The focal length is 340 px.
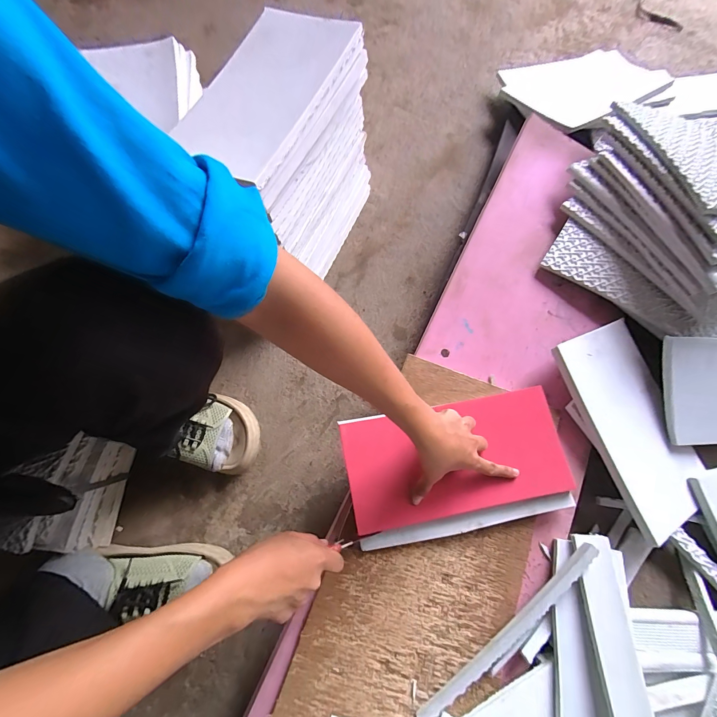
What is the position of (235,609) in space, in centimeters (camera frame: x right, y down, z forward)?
(-9.6, 19.6, 26.1)

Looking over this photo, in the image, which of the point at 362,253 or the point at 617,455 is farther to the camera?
the point at 362,253

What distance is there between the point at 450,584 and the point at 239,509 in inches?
12.04

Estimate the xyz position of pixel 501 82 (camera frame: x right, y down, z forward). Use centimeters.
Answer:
(32.6, -62.9, 76.5)

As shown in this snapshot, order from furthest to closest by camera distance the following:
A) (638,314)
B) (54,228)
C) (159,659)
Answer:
(638,314) > (159,659) > (54,228)

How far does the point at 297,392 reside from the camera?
552mm

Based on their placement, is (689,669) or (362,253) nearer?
(689,669)

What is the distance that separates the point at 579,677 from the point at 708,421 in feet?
1.234

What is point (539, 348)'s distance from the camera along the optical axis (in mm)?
509

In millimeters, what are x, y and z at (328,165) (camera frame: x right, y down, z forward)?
(-44, -277, 482)

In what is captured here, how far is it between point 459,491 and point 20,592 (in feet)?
1.679

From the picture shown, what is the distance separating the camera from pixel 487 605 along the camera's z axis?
15.71 inches

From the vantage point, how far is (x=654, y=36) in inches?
33.00

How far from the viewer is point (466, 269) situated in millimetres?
529

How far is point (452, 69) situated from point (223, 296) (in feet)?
3.080

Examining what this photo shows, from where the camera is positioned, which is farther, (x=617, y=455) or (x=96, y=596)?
(x=617, y=455)

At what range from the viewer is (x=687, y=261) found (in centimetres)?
46.7

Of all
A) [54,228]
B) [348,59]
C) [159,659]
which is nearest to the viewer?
[54,228]

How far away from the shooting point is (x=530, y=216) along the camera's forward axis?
0.570 meters

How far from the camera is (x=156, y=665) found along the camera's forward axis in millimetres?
218

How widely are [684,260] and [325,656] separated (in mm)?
690

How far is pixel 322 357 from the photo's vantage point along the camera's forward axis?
9.91 inches

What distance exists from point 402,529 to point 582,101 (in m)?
1.062
